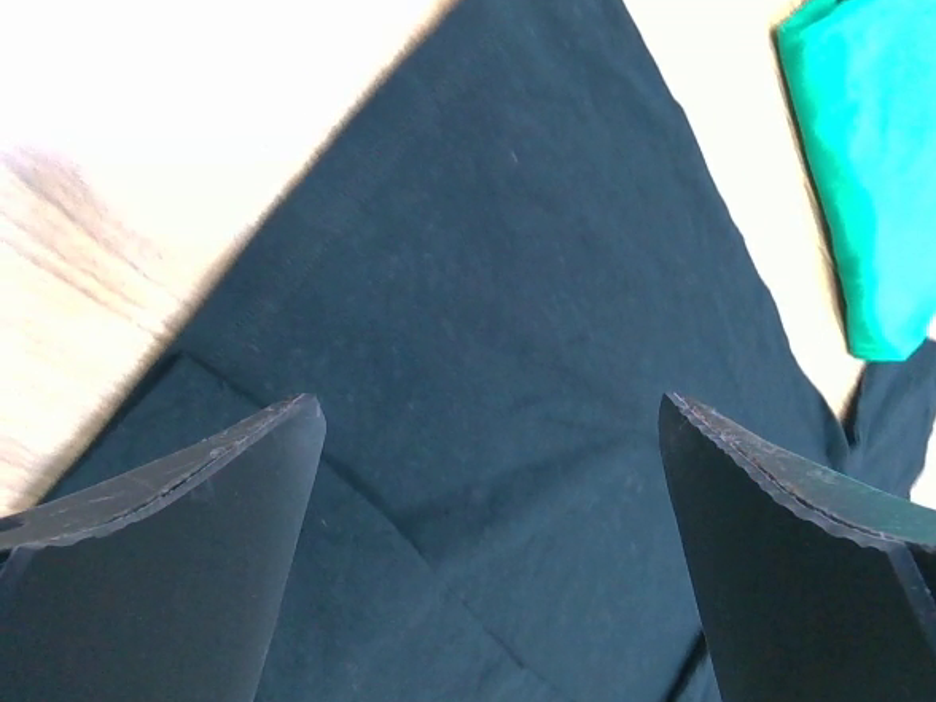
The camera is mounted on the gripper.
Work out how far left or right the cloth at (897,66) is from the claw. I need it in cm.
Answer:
right 22 cm
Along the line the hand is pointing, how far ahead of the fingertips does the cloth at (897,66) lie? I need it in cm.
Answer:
25 cm
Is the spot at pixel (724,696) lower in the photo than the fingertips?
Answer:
yes
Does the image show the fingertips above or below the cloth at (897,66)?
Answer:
below
